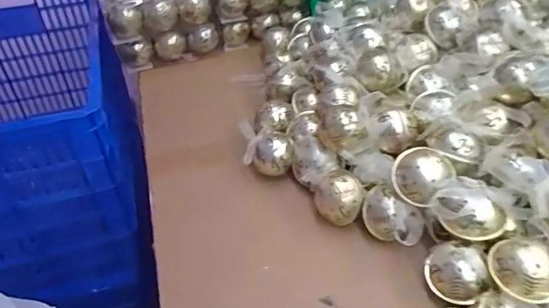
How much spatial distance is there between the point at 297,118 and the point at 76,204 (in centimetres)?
40.8

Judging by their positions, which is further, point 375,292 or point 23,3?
point 23,3

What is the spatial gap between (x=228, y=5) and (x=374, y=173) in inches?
16.88

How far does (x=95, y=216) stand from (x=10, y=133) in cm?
20.6

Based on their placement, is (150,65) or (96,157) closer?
(96,157)

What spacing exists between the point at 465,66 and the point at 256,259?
33.5 cm

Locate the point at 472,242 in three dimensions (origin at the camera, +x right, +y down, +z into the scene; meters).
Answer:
(0.186, 0.084, 0.448)

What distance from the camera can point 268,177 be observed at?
1.930ft

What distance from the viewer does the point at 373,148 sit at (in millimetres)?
533

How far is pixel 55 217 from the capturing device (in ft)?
2.569

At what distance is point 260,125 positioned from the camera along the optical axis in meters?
0.622

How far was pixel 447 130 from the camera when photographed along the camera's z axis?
511mm

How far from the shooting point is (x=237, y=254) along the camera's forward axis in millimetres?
518

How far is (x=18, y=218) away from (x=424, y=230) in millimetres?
625

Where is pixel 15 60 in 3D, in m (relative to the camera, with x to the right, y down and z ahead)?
(-0.669, -0.242, 1.228)

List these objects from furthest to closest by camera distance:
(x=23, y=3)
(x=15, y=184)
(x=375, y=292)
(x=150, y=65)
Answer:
(x=23, y=3) > (x=150, y=65) > (x=15, y=184) > (x=375, y=292)

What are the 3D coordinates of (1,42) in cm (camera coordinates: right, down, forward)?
(-68.5, -28.1, 119.3)

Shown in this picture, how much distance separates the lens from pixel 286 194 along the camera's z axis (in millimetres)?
573

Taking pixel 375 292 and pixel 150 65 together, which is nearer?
pixel 375 292

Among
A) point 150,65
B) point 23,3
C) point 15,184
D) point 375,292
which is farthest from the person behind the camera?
point 23,3

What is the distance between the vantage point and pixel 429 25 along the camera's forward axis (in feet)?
2.008

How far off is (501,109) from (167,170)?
407mm

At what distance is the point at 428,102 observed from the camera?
0.542m
